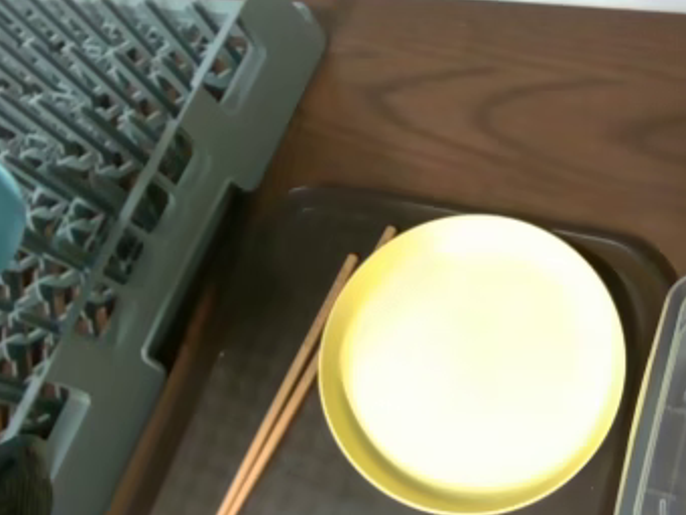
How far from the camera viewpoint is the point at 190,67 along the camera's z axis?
591 millimetres

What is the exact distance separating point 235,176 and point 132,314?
5.14 inches

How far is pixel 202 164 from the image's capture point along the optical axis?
1.581ft

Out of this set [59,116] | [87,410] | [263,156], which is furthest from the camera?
[59,116]

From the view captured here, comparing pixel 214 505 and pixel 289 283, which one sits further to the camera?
pixel 289 283

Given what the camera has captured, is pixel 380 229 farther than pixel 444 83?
No

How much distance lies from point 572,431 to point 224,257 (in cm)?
28.4

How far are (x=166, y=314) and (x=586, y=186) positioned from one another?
0.307 m

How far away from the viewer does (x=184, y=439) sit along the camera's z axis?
18.12 inches

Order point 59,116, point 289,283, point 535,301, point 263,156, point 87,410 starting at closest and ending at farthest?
point 535,301, point 87,410, point 289,283, point 263,156, point 59,116

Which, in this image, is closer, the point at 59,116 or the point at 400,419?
the point at 400,419

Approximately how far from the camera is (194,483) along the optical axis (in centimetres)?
44.4

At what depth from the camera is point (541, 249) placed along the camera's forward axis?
0.404 m

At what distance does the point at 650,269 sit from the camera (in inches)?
15.41

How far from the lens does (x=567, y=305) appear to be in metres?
0.393

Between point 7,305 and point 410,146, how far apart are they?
358 mm

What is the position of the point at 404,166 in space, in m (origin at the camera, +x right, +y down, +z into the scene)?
(0.046, -0.068, 0.489)

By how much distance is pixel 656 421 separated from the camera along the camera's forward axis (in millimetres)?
344

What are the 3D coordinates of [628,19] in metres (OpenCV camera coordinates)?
(0.210, -0.175, 0.472)

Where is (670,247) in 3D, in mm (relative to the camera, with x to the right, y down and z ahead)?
(201, -6, 394)

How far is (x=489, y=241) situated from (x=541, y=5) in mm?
213

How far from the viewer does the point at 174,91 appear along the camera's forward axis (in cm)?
61.3

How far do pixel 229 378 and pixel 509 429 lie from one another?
0.651 feet
